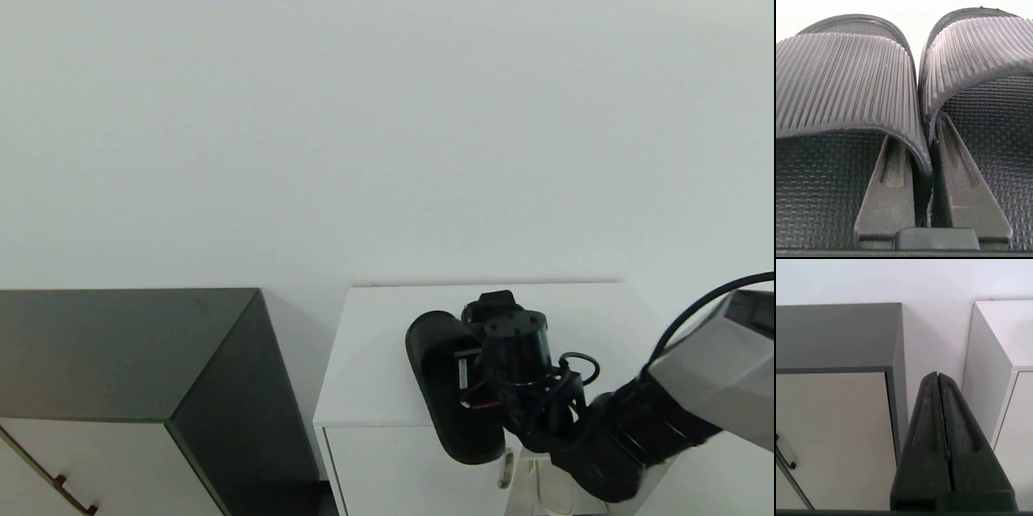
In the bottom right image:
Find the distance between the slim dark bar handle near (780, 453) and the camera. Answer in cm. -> 47.5
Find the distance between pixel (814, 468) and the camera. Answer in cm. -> 52.1
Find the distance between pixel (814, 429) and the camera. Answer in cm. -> 43.7
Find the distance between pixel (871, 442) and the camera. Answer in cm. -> 45.1
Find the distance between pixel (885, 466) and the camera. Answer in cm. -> 50.3
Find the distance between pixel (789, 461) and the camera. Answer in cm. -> 50.9
